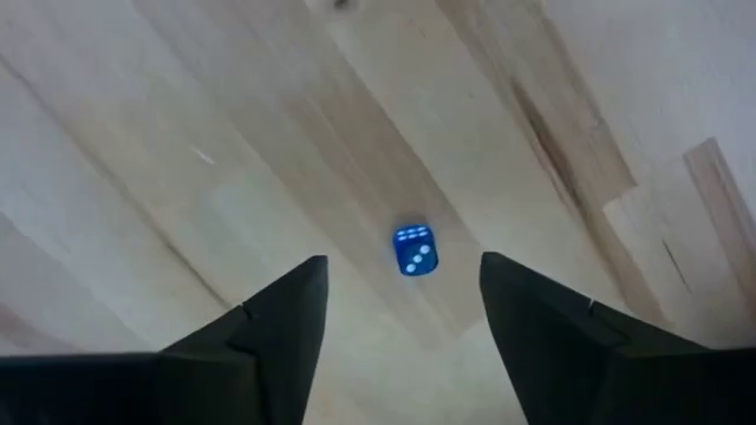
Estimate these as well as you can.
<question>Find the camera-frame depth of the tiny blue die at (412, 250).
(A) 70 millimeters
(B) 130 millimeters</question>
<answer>(B) 130 millimeters</answer>
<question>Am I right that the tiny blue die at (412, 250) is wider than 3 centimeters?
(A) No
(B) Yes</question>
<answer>(A) No</answer>
